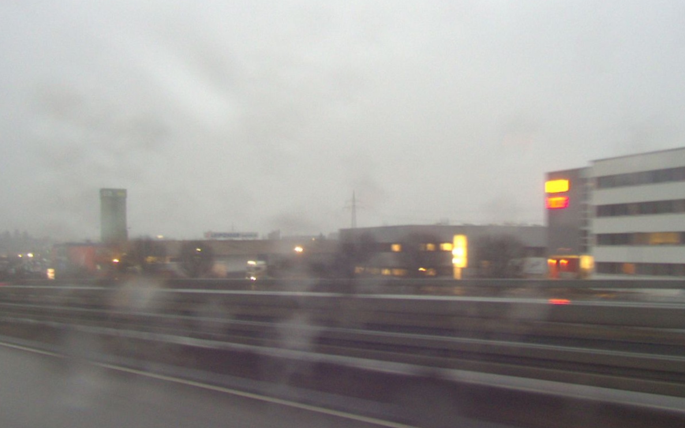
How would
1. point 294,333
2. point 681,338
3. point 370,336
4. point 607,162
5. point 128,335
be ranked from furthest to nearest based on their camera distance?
point 607,162 → point 128,335 → point 294,333 → point 370,336 → point 681,338

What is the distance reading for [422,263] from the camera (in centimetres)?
5515

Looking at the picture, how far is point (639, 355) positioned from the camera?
16.3 feet

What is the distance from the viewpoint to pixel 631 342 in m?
5.67

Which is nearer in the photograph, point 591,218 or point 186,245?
point 591,218

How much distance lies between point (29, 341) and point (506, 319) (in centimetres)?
1039

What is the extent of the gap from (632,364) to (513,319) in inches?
50.2

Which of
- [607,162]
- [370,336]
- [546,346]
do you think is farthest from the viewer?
[607,162]

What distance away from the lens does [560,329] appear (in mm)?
5714

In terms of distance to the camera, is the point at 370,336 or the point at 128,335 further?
the point at 128,335

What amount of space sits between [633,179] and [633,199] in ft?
7.19

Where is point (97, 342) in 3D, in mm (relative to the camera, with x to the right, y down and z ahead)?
(-4689, 2410, 10800)

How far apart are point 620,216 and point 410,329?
67608mm

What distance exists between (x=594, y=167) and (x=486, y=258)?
27560 millimetres

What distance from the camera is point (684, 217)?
200 ft

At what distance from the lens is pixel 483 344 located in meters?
5.92

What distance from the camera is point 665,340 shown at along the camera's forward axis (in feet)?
16.8

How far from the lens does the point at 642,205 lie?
64.9 m

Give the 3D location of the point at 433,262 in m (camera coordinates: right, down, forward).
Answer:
(8.60, 4.51, 54.85)

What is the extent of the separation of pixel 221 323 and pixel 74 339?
5.32m

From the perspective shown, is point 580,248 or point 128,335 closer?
point 128,335

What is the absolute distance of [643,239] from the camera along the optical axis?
6457 centimetres

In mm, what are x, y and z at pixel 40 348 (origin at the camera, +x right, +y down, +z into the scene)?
(-6198, 2684, 11528)
